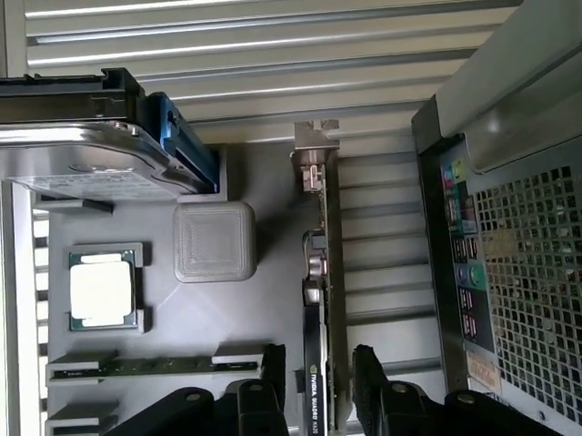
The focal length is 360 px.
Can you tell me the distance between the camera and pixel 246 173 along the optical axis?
0.273 meters

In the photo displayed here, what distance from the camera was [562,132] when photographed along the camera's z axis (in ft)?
0.472

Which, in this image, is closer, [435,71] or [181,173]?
[181,173]

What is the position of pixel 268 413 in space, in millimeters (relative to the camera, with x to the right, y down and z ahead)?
(-5, 45, 83)

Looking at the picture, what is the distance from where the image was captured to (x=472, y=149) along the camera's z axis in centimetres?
21.8

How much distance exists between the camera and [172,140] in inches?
5.91

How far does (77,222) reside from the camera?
0.266m

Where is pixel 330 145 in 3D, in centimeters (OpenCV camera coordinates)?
(1.7, -3.2, 15.1)

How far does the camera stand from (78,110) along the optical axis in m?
0.120

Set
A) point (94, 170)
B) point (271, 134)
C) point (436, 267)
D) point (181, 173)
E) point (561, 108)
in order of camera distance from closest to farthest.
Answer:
point (561, 108), point (94, 170), point (181, 173), point (436, 267), point (271, 134)

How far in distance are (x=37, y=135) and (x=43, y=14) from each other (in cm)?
24.3

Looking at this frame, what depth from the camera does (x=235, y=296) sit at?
264 mm

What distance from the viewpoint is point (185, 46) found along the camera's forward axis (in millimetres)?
285

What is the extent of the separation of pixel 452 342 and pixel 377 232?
3.71 inches

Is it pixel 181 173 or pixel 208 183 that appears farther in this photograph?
pixel 208 183

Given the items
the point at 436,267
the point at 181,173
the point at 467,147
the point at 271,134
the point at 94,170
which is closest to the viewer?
the point at 94,170

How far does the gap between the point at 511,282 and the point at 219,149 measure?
189mm

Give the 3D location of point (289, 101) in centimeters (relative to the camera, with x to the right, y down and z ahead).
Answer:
(0.0, -9.6, 28.2)

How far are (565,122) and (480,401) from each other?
0.117 meters

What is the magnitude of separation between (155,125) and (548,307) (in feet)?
0.629

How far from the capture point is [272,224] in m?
0.270

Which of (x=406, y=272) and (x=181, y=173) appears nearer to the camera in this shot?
(x=181, y=173)

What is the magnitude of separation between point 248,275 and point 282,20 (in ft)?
0.794
